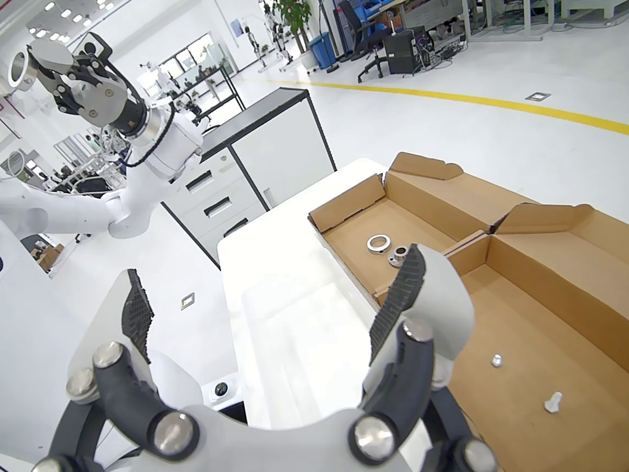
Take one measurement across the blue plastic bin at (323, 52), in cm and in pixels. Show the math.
Physical size ≈ 47.8 cm
Opposite edges: (317, 37), (330, 65)
Size in pixels = √((330 − 317)² + (65 − 37)²) = 31 px
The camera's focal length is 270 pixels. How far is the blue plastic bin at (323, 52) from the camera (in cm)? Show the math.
Depth = focal length × physical size / size in pixels = 270 × 47.8 / 31 = 416.3 cm
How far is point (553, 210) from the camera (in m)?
0.419
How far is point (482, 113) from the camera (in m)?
1.884
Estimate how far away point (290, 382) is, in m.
0.468
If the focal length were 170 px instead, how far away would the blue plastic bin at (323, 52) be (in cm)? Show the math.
Depth = focal length × physical size / size in pixels = 170 × 47.8 / 31 = 262.1 cm
